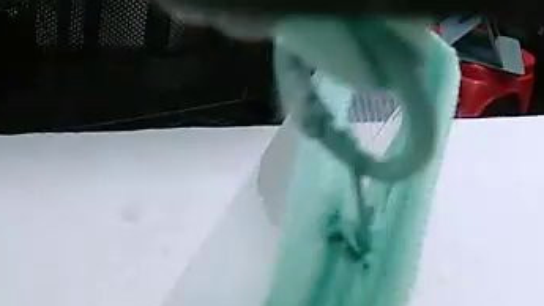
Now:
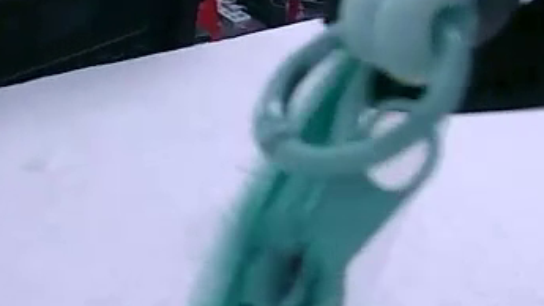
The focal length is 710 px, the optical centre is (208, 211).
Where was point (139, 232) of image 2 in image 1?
[217, 303]
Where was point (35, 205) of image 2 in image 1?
[121, 255]
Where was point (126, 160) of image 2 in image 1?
[215, 229]
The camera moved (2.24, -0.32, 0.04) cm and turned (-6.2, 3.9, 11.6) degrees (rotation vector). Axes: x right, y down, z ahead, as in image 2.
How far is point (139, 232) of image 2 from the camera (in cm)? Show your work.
In image 1: (217, 303)
Lens distortion: small
With the camera's turn undone = (217, 303) rotated by (6.2, -3.9, -11.6) degrees = (180, 227)
Shift in x = 180 − 139 = 41 px
Pixels from centre = 180 − 208 = -28 px
Depth = (focal length × move right − pixels from centre × move ahead) / shift = (710 × 2.24 − (-28) × 0.04) / 41 = (1590.4 − (-1.12)) / 41 = 1591.52 / 41 = 38.8 cm
